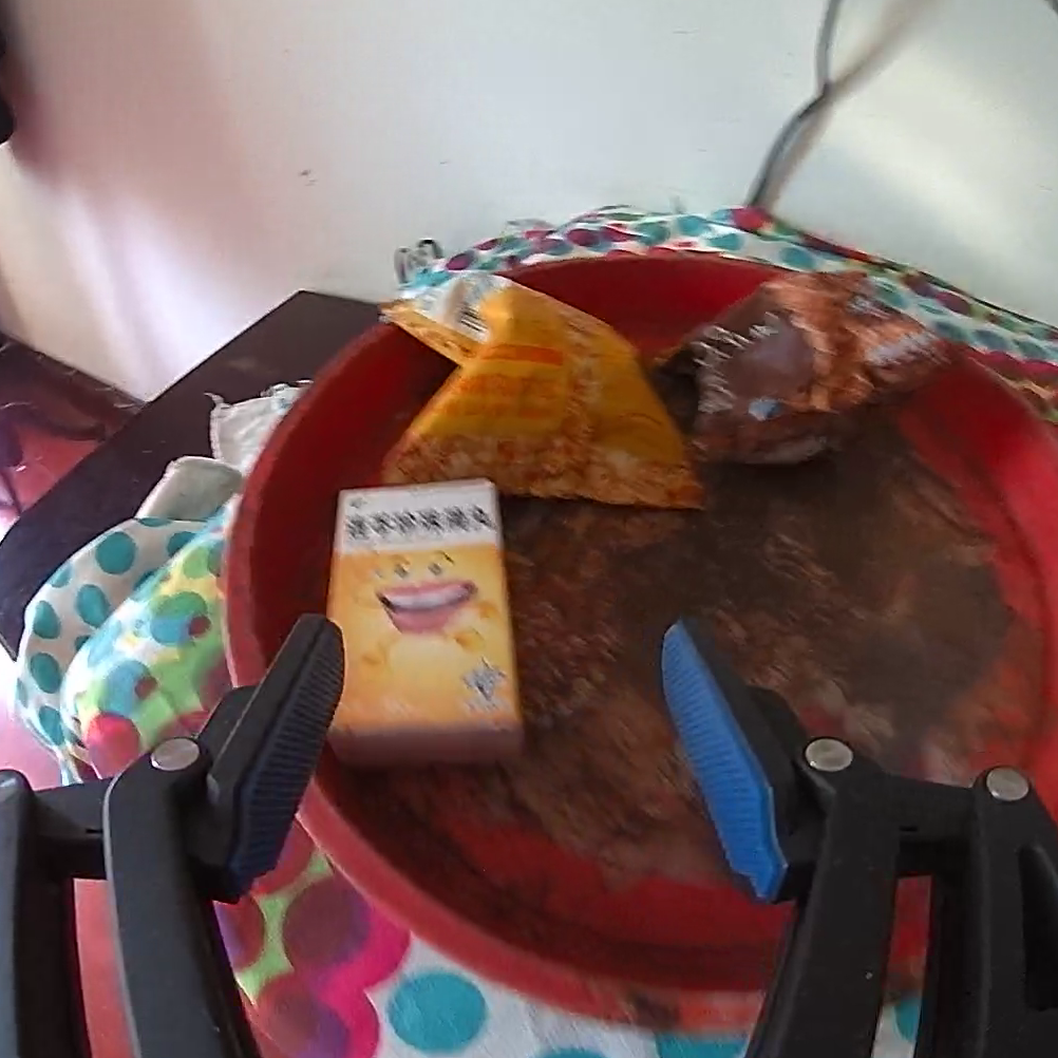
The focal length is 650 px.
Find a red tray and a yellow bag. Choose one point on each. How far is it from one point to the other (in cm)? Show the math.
Red tray: at (667, 953), depth: about 12.3 cm
Yellow bag: at (550, 405), depth: about 22.1 cm
Gap in the image plane: about 14.4 cm
Depth gap = 22.1 - 12.3 = 9.8 cm
Straight-line distance = sqrt(gap in the image plane^2 + depth gap^2) = sqrt(14.4^2 + 9.8^2) = 17.4 cm
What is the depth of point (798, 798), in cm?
6.7
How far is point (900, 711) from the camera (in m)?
0.167
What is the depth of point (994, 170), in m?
0.309
